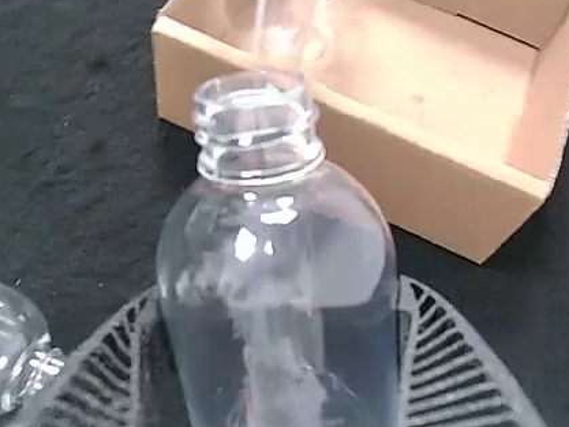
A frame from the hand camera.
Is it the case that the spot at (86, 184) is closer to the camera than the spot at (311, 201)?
No.
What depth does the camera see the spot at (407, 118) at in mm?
288 mm.
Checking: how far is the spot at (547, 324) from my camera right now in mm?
244 mm.
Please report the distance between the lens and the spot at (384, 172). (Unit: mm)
245 mm.
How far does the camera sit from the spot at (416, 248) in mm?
256 mm.
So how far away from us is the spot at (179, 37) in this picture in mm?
230 mm.
